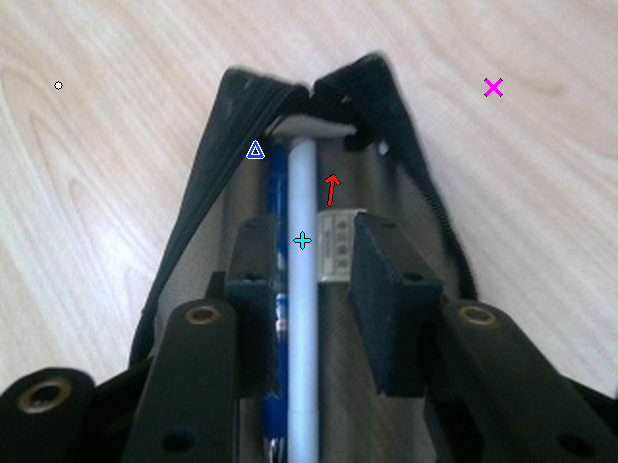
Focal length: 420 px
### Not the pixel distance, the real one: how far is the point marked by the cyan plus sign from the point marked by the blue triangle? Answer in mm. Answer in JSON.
{"answer_mm": 51}

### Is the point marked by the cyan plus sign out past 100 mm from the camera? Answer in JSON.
{"answer": true}

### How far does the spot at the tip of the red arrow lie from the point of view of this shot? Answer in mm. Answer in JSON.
{"answer_mm": 208}

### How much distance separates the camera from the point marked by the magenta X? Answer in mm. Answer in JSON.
{"answer_mm": 218}

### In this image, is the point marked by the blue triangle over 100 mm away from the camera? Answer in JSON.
{"answer": true}

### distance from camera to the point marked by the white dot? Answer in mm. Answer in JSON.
{"answer_mm": 225}

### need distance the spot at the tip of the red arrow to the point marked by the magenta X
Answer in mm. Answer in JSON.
{"answer_mm": 93}

